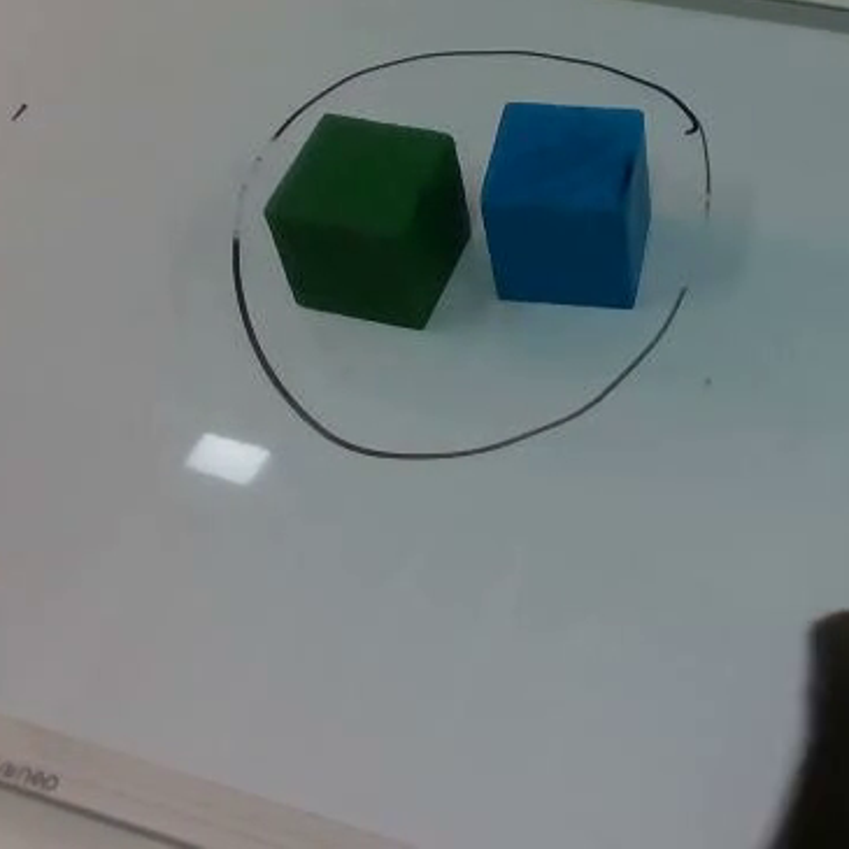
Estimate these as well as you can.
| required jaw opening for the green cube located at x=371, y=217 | 72 mm |
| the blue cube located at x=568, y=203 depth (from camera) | 453 mm |
